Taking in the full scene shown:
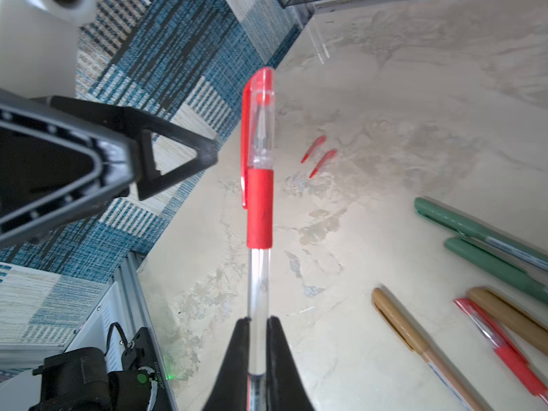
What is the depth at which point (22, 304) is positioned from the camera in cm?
46.9

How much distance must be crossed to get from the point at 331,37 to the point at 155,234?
1.958 feet

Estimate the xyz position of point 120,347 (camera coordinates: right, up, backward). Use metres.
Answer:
(-0.303, -0.261, -0.435)

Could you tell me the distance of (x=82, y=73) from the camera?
1.278ft

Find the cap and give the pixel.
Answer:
(261, 117)

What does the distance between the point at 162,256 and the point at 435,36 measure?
592mm

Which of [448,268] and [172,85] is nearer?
[448,268]

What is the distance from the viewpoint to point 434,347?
0.22 metres

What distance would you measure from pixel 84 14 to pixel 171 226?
43.3 centimetres

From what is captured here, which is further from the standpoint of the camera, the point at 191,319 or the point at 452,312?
the point at 191,319

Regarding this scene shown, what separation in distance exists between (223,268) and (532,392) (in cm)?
33.7

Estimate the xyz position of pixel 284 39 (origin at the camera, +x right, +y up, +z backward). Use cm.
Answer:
(2.6, 40.9, -60.8)

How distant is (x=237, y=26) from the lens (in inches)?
20.54

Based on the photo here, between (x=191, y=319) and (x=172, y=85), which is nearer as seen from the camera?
(x=191, y=319)

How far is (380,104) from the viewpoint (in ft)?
1.14

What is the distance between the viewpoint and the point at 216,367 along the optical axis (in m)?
0.32

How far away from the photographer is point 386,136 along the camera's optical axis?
1.061ft

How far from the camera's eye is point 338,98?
399 mm
